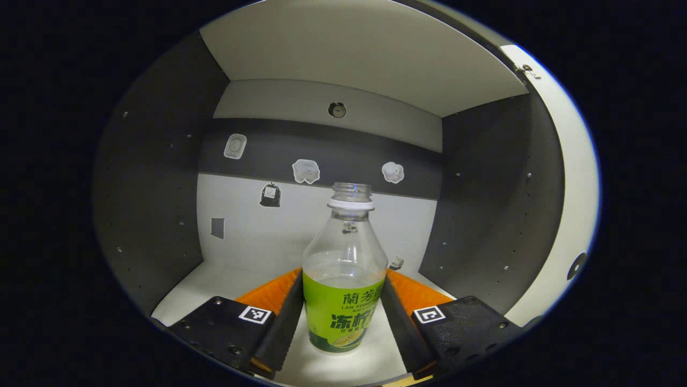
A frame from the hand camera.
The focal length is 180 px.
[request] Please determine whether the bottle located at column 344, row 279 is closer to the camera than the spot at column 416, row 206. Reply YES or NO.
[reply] YES
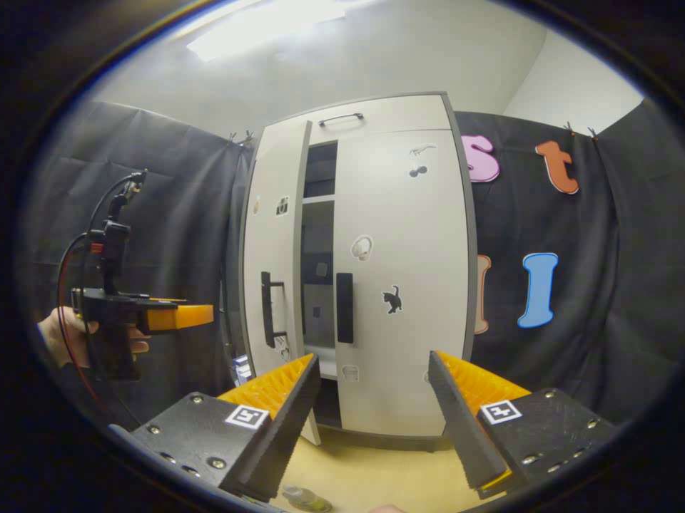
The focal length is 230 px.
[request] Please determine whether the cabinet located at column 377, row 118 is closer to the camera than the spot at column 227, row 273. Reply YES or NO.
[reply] YES
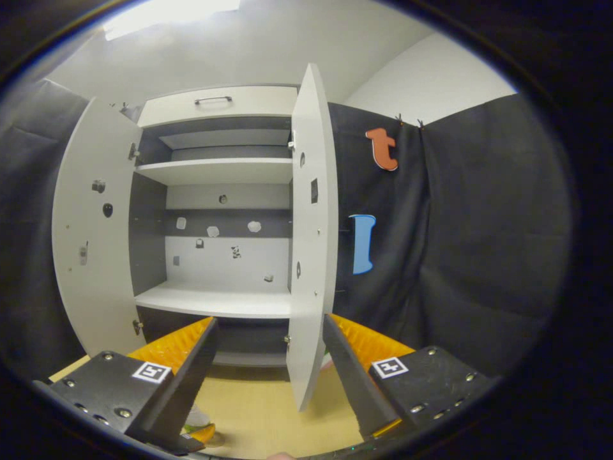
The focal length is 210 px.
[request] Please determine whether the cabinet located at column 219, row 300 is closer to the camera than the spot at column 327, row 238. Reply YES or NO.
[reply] NO
